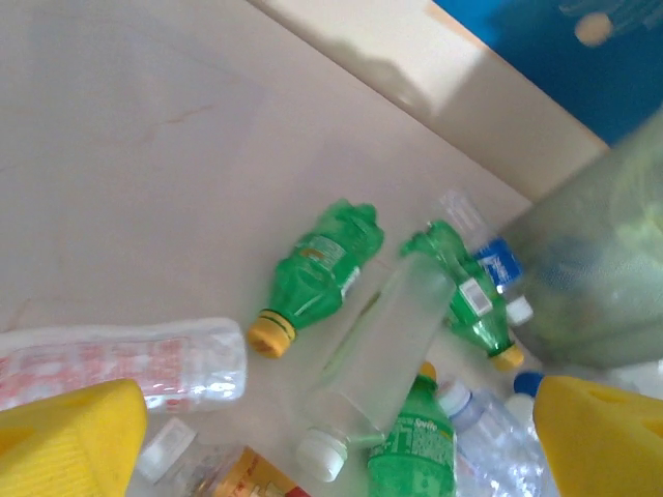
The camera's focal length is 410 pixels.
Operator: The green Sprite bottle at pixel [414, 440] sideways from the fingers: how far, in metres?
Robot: Right 0.054 m.
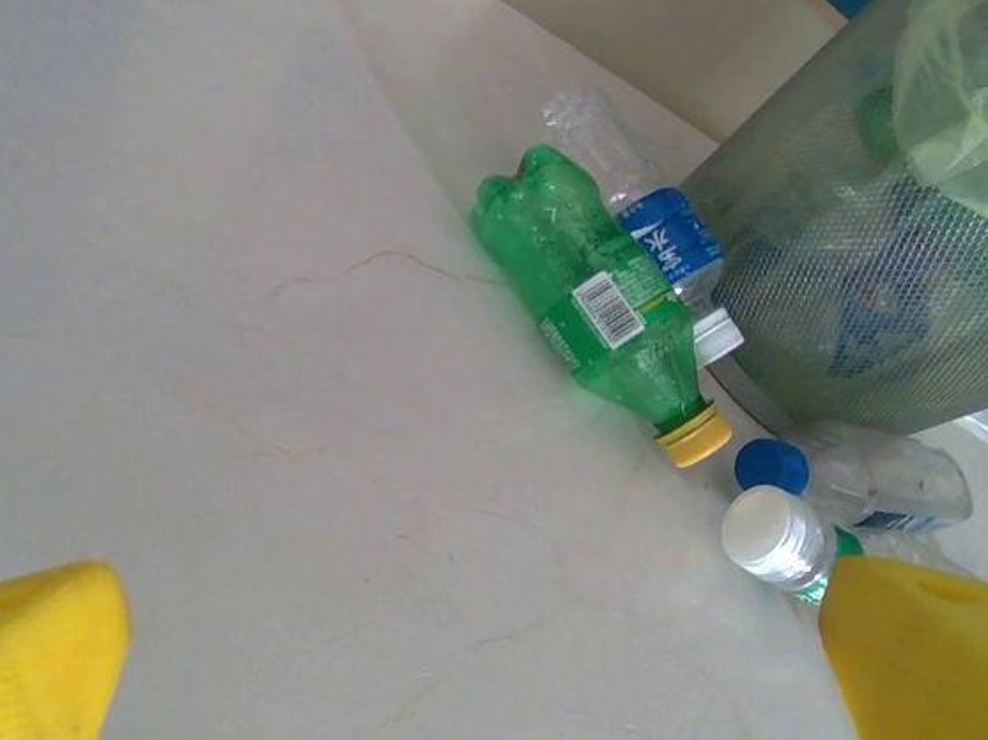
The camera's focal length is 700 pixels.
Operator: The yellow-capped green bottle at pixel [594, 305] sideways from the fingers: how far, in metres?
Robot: Right 0.054 m.
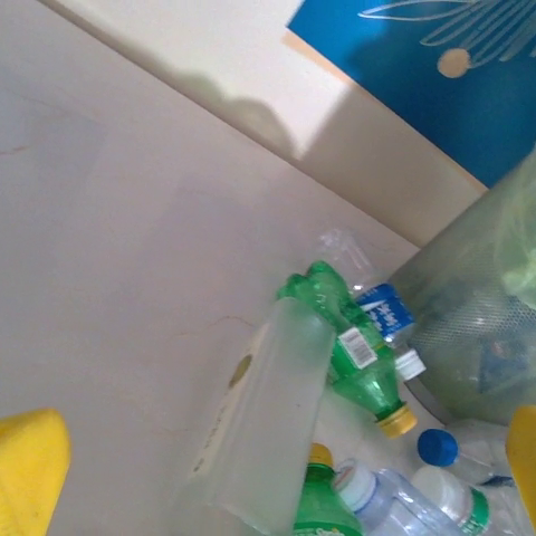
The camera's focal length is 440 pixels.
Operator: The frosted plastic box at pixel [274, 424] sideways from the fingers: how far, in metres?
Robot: Left 0.006 m.
